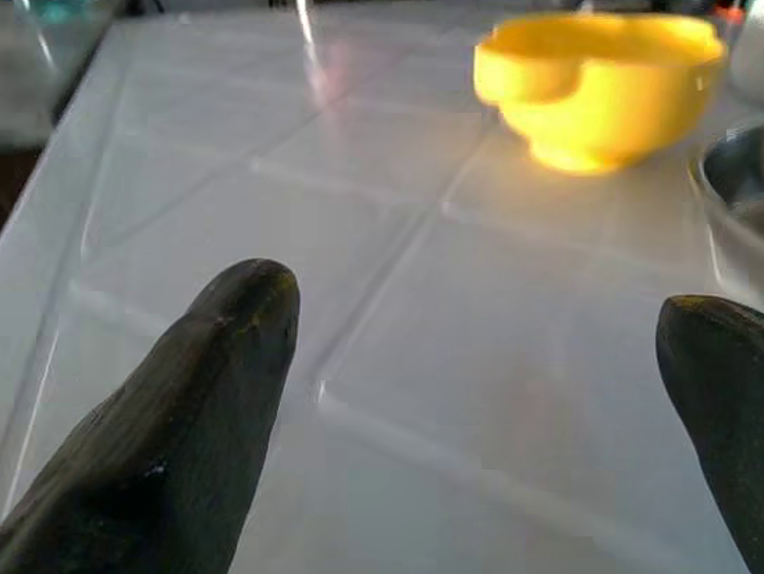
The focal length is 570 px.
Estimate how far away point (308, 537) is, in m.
0.115
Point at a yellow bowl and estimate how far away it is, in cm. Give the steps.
Location: (601, 88)
Endpoints: (476, 91), (709, 95)
Apparent span = √((709 - 476)² + (95 - 91)²) = 233 px
True span ≈ 9.8 cm
Distance from the camera = focal length × true span / apparent span = 570 × 9.8 / 233 = 24.0 cm
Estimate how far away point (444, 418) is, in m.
0.143
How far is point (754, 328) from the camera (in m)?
0.079
